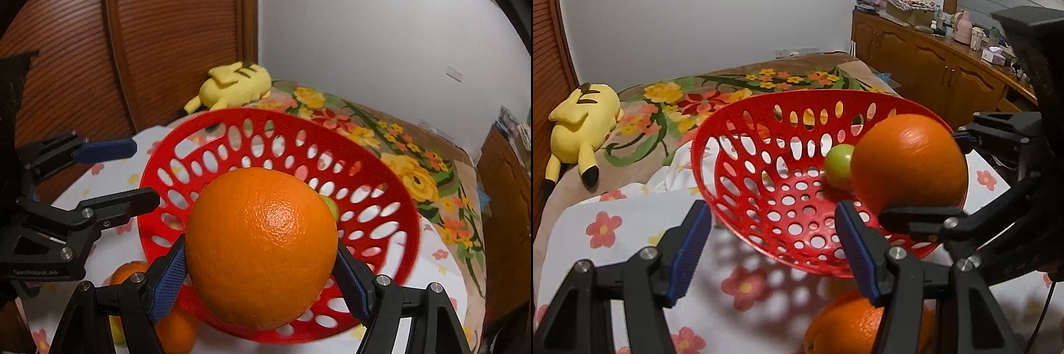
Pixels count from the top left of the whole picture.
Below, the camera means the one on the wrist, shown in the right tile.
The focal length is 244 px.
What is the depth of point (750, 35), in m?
1.92
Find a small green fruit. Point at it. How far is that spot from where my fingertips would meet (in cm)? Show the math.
Where the fingertips would meet: at (773, 205), depth ~ 13.1 cm
Small green fruit: at (838, 161), depth ~ 26.6 cm
Ahead = object depth - fingertip depth = 26.6 - 13.1 = 13.5 cm
Right of the fingertips ~ 7.2 cm
Down from the fingertips ~ -1.2 cm
Total distance = sqrt(ahead**2 + right**2 + down**2) = sqrt(13.5**2 + 7.2**2 + (-1.2)**2) = 15.3 cm
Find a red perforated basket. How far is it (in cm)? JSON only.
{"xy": [761, 179], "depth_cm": 27.2}
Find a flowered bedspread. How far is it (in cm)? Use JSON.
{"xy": [697, 100], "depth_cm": 107.3}
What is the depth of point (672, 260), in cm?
7.0
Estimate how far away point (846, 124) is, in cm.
30.7
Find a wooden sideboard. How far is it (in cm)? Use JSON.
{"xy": [935, 68], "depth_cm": 130.3}
